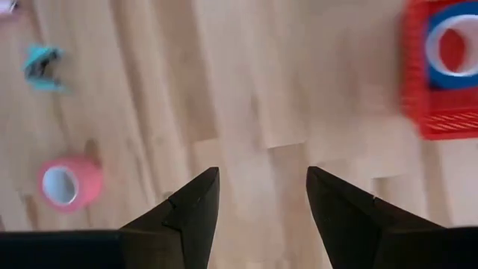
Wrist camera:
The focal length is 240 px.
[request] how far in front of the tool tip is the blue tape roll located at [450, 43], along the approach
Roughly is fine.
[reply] That'd be 4 inches.
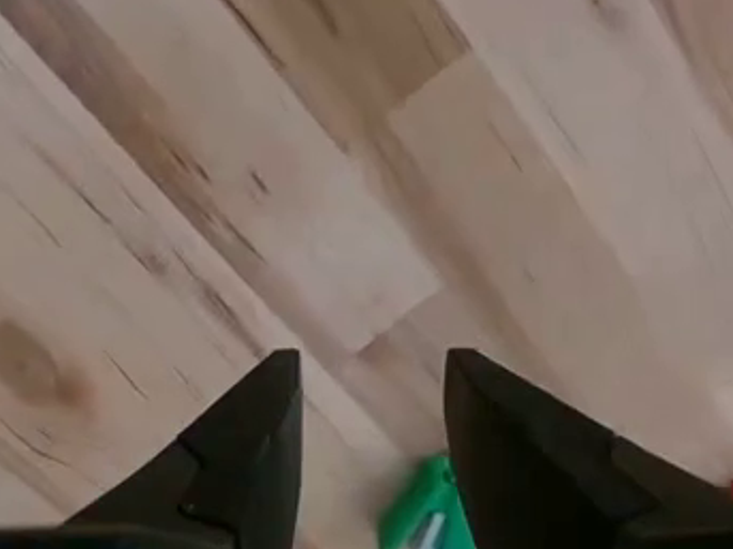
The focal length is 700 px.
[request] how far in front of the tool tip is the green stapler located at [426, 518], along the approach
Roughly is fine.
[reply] That'd be 3 inches.
